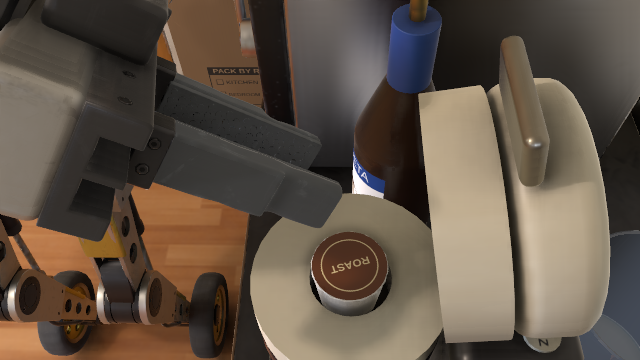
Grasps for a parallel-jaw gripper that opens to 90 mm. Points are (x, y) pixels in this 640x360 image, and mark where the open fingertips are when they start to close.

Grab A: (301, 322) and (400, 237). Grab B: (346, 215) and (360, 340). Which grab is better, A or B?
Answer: B

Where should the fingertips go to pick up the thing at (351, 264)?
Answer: [[331, 216], [374, 339]]

